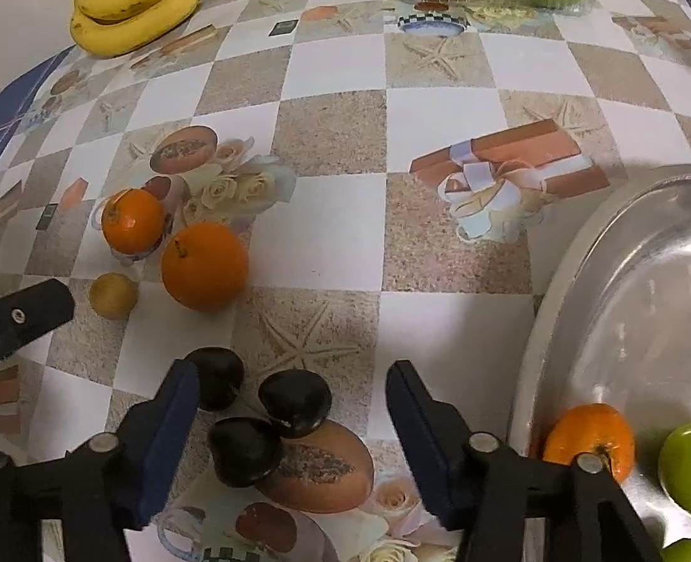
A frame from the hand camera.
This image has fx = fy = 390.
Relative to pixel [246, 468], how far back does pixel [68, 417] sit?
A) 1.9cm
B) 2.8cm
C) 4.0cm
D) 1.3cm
C

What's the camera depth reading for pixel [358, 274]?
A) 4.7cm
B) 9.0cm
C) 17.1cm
C

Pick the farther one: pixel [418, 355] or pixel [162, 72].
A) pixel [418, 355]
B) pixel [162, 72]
B

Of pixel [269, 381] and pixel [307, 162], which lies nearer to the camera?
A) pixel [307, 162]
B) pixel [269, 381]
B

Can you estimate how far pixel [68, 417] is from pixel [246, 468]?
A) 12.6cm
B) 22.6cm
A

